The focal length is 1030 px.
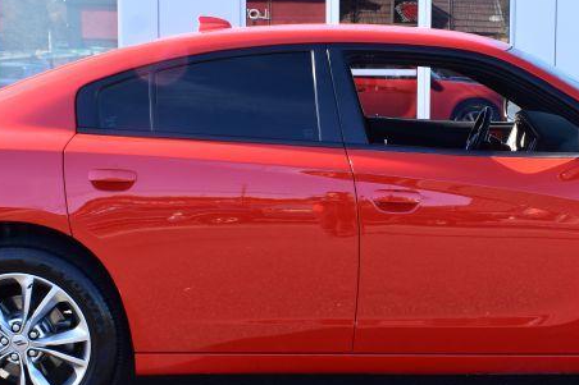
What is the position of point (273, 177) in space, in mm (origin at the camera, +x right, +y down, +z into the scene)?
(-60, -60, 4042)

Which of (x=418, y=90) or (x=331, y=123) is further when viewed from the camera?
(x=418, y=90)

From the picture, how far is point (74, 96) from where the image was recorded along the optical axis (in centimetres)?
429

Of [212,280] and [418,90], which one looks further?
[418,90]

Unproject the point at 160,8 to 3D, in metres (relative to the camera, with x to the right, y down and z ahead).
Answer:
(-1.36, -1.96, 11.18)

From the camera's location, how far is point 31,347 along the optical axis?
4.21 meters

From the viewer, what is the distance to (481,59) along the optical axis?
4.22 metres

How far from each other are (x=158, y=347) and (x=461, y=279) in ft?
4.06

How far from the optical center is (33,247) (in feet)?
13.8

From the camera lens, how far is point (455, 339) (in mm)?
4058

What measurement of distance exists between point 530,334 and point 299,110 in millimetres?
1291

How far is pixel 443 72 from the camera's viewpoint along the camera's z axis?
14.8 feet

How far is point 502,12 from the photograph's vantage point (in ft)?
36.0

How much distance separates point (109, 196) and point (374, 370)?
1.26 metres

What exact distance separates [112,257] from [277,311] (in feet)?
2.22

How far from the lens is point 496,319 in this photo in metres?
4.02

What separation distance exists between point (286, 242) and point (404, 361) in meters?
0.68

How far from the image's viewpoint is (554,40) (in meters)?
10.8

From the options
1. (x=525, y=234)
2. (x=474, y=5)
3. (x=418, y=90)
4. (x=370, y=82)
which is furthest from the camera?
(x=474, y=5)

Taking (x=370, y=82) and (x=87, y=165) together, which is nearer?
(x=87, y=165)

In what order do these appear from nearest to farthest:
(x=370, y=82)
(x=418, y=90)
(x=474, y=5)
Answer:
(x=370, y=82) → (x=418, y=90) → (x=474, y=5)

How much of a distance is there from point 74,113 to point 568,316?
7.00 ft

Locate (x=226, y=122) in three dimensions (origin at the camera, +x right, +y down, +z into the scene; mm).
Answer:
(-253, -285, 4224)
